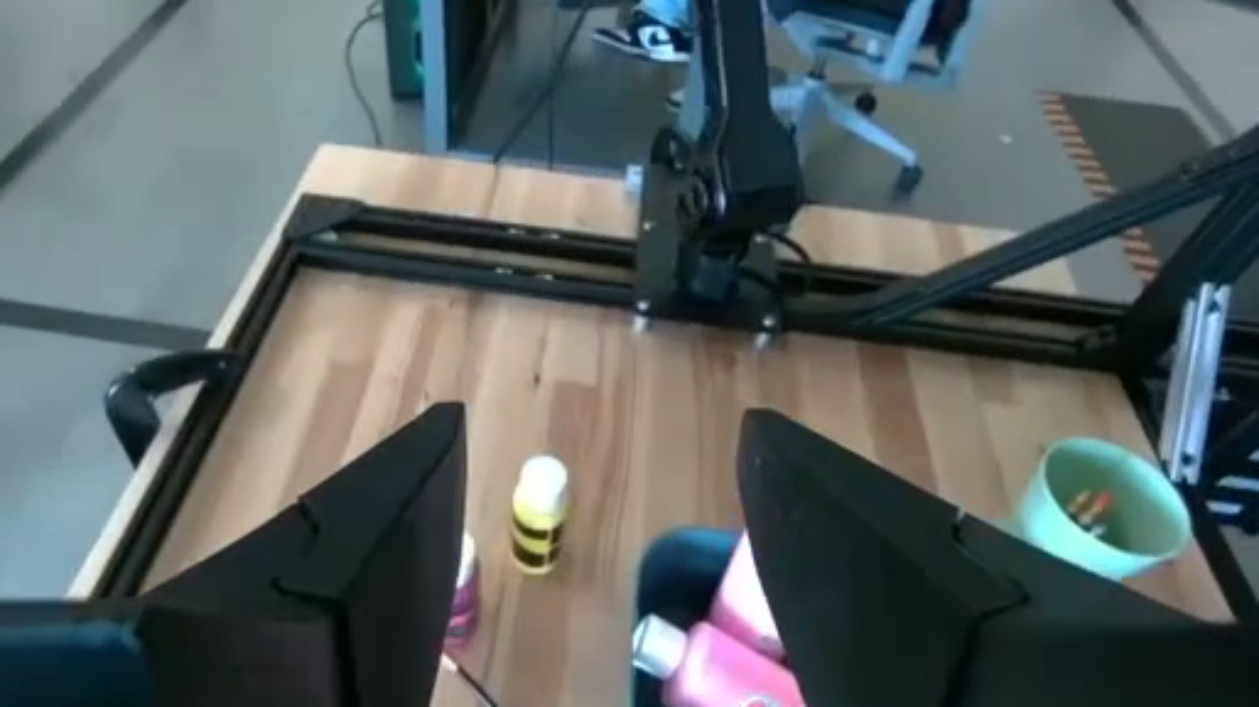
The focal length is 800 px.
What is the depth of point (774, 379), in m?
0.658
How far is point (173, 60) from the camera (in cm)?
251.5
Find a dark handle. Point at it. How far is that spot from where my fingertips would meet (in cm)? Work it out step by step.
Where the fingertips would meet: pixel (611, 457), depth ≈ 11.0 cm
Dark handle: pixel (185, 369), depth ≈ 58.6 cm
Forward = object depth − fingertip depth = 58.6 − 11.0 = 47.6 cm
Right of the fingertips ≈ -27.0 cm
Down from the fingertips ≈ 1.9 cm
Total distance = √(forward² + right² + down²) = √(47.6² + (-27.0)² + 1.9²) = 54.8 cm
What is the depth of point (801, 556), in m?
0.087
